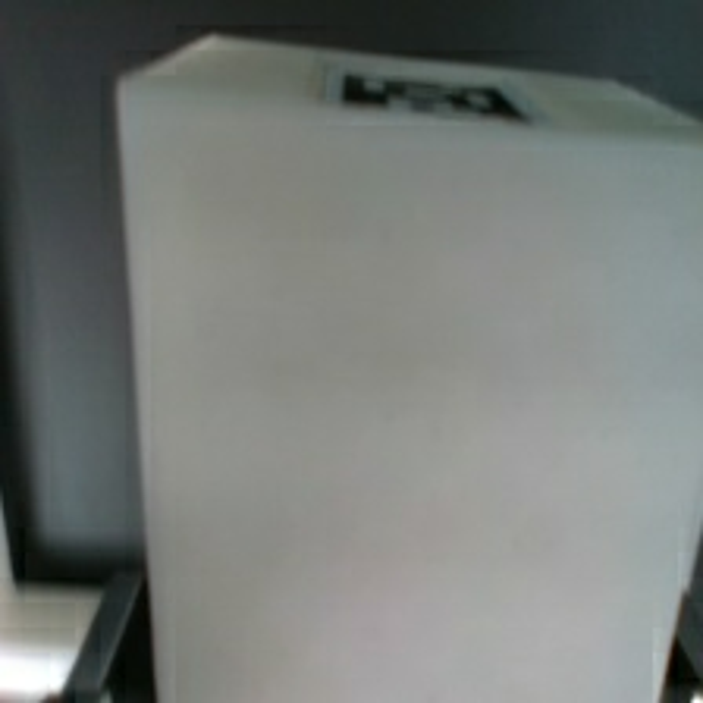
Q: Tell me the distance from the viewpoint to the spot at pixel (101,453). Report lengths in inches.
A: 10.5 inches
Q: Camera distance of the spot at pixel (641,39)? Report lengths in inches.
A: 8.8 inches
Q: What's the z-distance of the spot at pixel (673,61) from the camera? Report lengths in inches.
A: 8.9 inches
Q: How far apart are the spot at pixel (101,453) and the spot at pixel (673,61) in real space, point to point? Report lengths in inches.
A: 11.9 inches
Q: From where this photo was taken, how far away is the spot at pixel (48,61)? Report lengths in inches.
A: 8.8 inches
